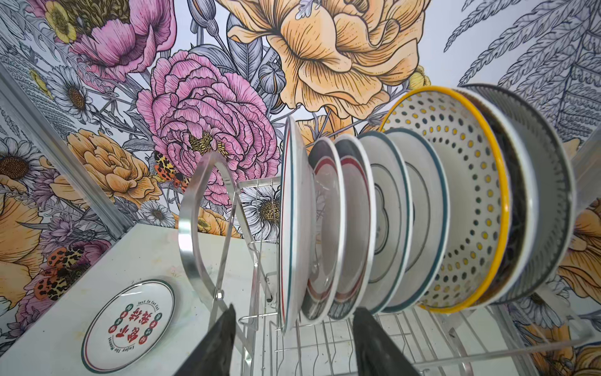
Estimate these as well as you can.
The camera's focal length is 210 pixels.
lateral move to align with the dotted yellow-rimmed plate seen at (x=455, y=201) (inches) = 5.5 right
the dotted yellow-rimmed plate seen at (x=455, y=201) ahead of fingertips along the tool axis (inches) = 3.8
